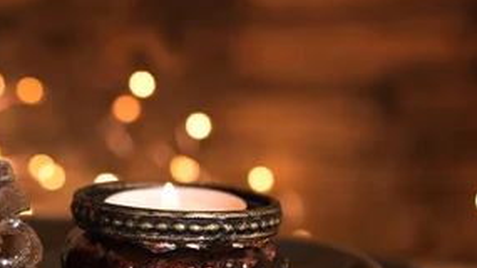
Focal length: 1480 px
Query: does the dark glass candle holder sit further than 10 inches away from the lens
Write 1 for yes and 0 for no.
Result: 1
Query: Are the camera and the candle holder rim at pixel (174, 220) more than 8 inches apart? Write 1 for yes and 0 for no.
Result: 1
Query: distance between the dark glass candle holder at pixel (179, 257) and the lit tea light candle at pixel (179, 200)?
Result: The Euclidean distance from the dark glass candle holder at pixel (179, 257) to the lit tea light candle at pixel (179, 200) measures 2.1 inches.
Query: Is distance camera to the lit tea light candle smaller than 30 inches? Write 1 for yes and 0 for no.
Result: 1
